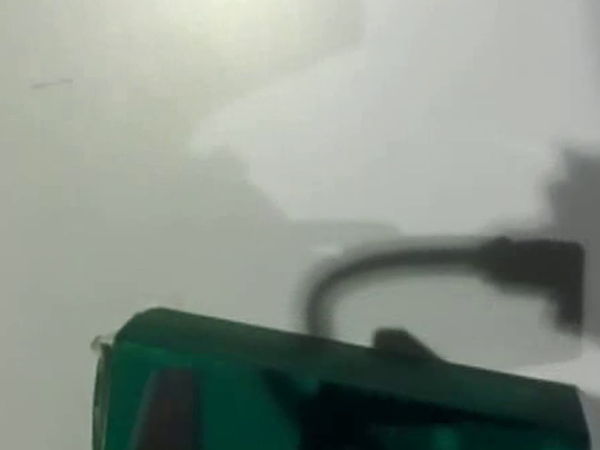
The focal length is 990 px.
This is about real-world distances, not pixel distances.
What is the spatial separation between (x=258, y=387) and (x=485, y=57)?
9.6 centimetres

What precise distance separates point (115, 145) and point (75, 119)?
0.013 m

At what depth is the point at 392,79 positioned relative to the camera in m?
0.245

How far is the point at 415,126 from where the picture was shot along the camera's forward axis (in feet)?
0.808

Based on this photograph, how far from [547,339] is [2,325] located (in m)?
0.147

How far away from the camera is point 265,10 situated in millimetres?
247

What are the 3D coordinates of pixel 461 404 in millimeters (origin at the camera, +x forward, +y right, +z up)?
(226, 37, -41)

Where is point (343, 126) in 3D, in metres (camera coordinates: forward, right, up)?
(0.249, 0.011, 0.024)

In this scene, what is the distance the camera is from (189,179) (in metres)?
0.258

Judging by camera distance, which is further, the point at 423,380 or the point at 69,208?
the point at 69,208

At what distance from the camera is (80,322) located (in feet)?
0.882

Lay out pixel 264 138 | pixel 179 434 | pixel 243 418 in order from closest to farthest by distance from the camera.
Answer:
pixel 179 434 < pixel 243 418 < pixel 264 138

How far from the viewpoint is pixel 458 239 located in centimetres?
24.9

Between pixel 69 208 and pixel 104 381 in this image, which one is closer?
pixel 104 381

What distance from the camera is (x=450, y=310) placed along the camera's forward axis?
252 millimetres

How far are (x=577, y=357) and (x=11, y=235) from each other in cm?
15.2

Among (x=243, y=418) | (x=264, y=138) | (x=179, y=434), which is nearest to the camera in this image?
(x=179, y=434)

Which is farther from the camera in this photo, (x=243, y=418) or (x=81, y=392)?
(x=81, y=392)

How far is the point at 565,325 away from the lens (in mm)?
249

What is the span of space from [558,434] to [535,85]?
82 mm

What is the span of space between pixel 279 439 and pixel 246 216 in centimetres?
6.0

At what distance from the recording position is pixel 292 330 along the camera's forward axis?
0.853ft

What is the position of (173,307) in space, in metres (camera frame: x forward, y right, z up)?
(0.264, -0.034, -0.022)
